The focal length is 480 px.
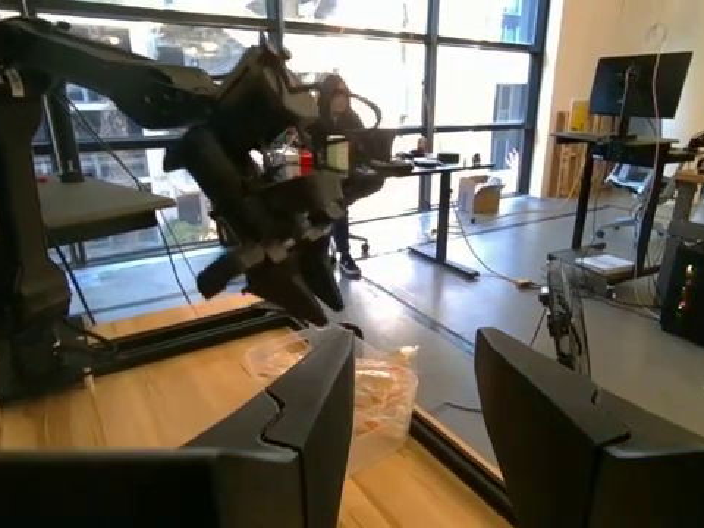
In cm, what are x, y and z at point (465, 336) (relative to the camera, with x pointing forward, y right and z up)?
(250.7, 60.8, -38.8)

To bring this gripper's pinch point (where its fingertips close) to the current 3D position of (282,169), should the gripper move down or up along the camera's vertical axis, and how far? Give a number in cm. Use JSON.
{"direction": "up", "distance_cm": 10.4}

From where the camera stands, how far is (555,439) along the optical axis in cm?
6.7

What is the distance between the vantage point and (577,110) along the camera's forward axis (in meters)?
2.984

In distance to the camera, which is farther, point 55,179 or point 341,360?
point 55,179

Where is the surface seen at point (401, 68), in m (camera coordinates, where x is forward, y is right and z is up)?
(4.121, 0.432, 1.711)

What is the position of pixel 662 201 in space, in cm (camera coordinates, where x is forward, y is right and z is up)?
(309.3, 210.6, 42.3)

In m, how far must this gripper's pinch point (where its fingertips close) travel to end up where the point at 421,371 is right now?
2.184

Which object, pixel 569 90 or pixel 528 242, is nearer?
pixel 528 242

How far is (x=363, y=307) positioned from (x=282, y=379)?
9.262ft

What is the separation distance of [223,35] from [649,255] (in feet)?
11.062

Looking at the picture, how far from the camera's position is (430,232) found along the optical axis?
4.167m

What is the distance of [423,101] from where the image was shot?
4.330 meters

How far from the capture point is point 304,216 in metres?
0.440

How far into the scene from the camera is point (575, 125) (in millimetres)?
3008

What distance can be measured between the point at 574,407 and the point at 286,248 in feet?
1.219

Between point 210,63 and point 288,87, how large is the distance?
11.414ft

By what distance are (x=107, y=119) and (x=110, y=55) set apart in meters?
3.258

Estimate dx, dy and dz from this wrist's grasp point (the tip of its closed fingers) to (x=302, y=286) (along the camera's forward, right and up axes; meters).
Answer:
(0.316, -0.059, -0.002)

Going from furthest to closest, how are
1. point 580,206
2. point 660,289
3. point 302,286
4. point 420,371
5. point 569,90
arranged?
point 569,90
point 580,206
point 660,289
point 420,371
point 302,286

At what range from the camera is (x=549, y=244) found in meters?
3.935

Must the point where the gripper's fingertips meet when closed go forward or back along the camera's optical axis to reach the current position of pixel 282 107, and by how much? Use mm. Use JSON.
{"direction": "forward", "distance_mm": 276}

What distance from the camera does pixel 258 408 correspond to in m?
0.069

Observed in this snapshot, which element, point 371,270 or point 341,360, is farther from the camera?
point 371,270

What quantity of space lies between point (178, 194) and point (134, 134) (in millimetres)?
505

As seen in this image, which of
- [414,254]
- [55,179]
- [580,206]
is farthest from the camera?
[414,254]

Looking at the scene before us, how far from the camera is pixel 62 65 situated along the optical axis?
45.7cm
